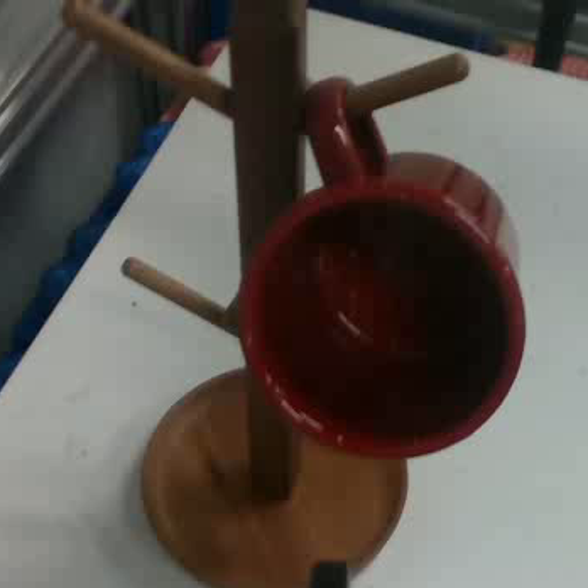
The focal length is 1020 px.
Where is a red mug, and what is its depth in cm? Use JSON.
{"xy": [384, 308], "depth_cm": 42.5}
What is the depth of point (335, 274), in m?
0.41
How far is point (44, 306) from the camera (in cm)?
90.9
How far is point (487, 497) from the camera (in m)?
0.59
